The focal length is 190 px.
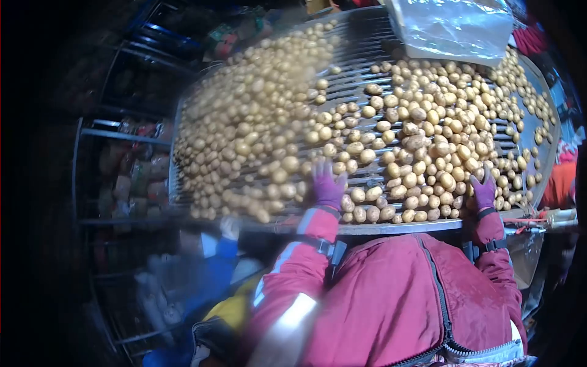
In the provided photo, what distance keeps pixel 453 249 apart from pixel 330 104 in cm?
61.2

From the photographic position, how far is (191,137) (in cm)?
76.3

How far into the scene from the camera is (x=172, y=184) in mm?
1061

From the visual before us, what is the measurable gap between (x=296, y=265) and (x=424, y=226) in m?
0.374

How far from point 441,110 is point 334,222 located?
0.495 meters

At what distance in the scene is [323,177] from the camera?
0.524 m

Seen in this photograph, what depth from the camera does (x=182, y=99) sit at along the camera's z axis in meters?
1.031

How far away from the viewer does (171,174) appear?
1059 mm

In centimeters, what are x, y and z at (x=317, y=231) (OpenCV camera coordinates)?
(3.1, 10.1, 42.9)

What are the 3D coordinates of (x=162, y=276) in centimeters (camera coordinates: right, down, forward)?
(-273.5, 169.8, 254.0)

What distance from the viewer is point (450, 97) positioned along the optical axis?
42.3 centimetres

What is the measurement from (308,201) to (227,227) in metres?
0.381

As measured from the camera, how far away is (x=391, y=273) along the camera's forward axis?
22.7 cm

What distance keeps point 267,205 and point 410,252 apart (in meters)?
0.548

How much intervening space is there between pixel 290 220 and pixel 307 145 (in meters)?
0.281

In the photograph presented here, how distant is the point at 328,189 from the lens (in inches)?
19.56

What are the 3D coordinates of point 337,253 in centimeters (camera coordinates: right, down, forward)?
(8.2, 16.2, 44.0)

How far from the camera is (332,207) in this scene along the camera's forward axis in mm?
478
